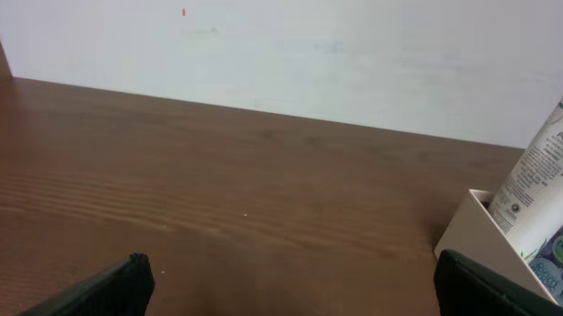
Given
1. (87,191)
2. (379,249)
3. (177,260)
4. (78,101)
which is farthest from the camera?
(78,101)

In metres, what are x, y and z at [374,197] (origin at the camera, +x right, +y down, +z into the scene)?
(0.131, 0.056, 0.415)

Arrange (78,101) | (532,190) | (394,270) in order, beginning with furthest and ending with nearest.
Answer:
(78,101), (394,270), (532,190)

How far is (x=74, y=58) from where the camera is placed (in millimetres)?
588

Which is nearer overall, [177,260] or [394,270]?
[177,260]

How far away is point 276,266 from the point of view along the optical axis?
29.7 centimetres

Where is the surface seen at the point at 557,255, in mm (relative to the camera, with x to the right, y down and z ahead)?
(233, 83, 244)

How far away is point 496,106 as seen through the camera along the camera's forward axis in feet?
1.93

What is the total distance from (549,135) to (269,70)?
447mm

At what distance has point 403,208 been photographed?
1.328 ft

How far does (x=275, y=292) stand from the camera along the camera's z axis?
0.27m

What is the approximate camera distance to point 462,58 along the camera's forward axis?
21.50 inches

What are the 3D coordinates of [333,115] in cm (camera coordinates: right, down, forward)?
(10.8, -8.8, 61.8)

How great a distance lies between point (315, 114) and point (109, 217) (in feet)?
1.38

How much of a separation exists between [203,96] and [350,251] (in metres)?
0.43

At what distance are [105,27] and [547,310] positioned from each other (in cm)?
68.2

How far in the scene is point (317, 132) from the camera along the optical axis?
1.877 ft

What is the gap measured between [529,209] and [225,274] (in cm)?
26.3

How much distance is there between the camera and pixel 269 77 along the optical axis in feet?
1.92

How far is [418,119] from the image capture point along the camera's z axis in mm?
613

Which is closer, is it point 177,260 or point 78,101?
point 177,260

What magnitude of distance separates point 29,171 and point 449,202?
1.852ft

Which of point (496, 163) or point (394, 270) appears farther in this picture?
point (496, 163)
